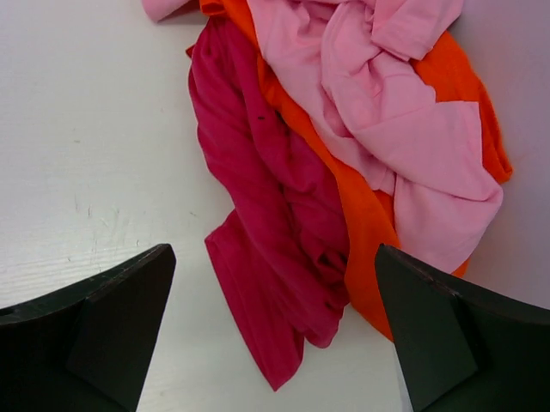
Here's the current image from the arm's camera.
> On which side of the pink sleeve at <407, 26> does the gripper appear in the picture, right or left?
Left.
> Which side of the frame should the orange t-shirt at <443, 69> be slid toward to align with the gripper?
Left.
